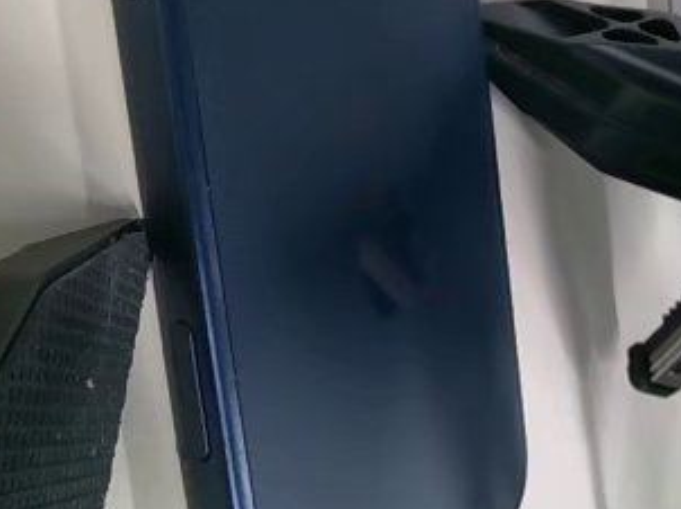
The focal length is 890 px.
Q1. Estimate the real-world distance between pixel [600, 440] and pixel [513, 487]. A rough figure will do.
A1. Around 7 cm

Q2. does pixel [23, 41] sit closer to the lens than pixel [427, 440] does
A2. Yep

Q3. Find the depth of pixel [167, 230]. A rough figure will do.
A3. Around 10 cm

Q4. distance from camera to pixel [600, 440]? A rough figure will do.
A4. Around 22 cm

